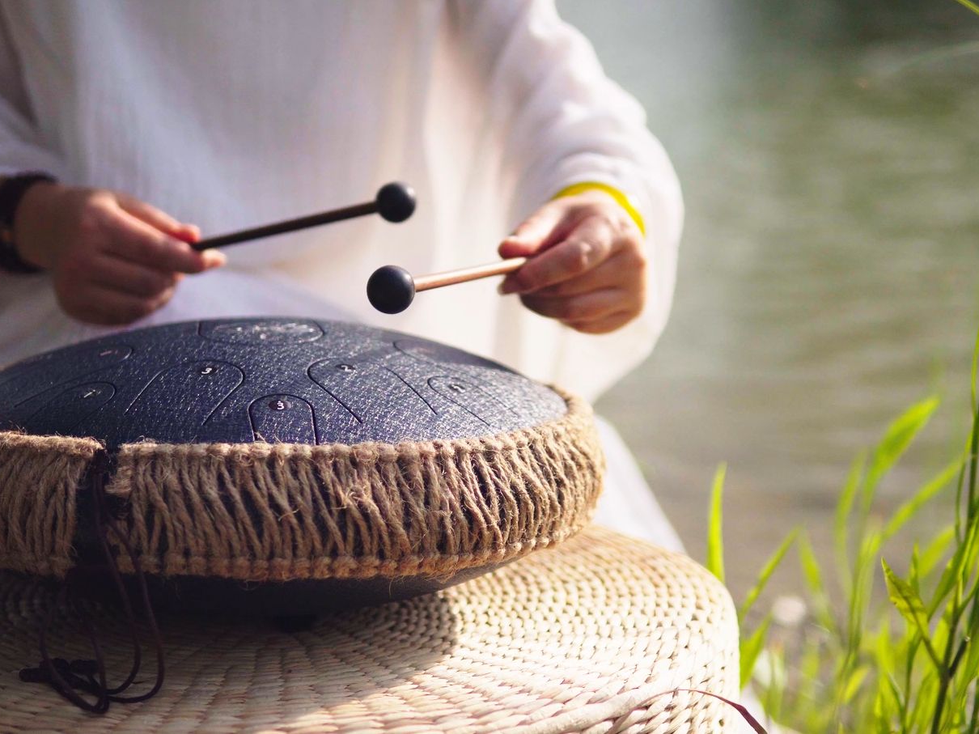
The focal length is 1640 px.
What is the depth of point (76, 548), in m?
0.676
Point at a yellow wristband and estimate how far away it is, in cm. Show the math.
Location: (612, 193)
Edges: (569, 185), (646, 224)
Apparent size = √((646 - 569)² + (224 - 185)²) = 86 px
True size ≈ 5.0 cm
Depth = focal length × true size / apparent size = 1640 × 5.0 / 86 = 95.3 cm
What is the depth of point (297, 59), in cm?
103.3
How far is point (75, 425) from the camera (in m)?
0.695
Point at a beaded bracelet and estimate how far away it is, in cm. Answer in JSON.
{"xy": [5, 230], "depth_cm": 93.9}
